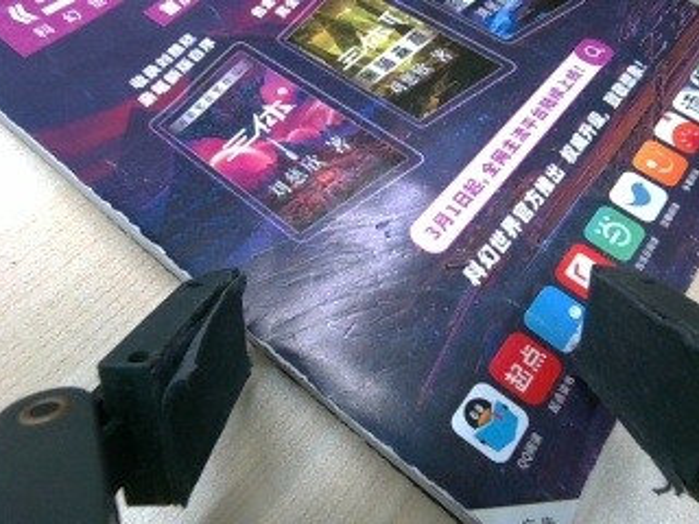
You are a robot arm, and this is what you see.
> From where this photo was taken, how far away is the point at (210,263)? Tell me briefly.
109 millimeters from the camera.
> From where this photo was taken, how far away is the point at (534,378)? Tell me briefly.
97 millimeters from the camera.
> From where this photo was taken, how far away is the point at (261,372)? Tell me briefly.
106 millimeters from the camera.
